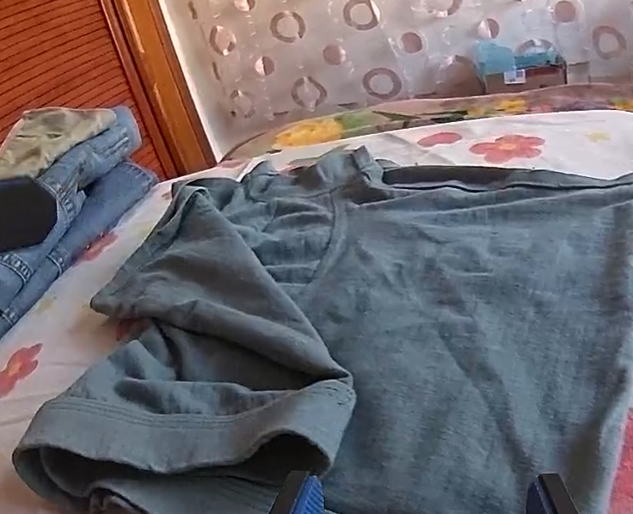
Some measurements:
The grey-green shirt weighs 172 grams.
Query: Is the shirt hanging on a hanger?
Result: No, it is lying on a flat, cloth-covered surface.
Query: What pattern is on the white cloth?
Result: The white cloth has a pattern of flowers on it.
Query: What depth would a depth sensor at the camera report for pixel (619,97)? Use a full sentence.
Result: Pixel (619,97) is at a depth of 1.189 metres.
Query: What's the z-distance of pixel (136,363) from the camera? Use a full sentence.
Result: From the viewpoint of this photo, pixel (136,363) is 0.250 metres away.
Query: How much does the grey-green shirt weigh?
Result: The grey-green shirt weighs 172 grams.
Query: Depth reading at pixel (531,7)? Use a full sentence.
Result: The camera is separated from pixel (531,7) by 1.764 metres.
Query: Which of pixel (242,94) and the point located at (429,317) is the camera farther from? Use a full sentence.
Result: Measured from the camera, the farther of pixel (242,94) and the point located at (429,317) is pixel (242,94).
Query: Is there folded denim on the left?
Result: Yes, there is.
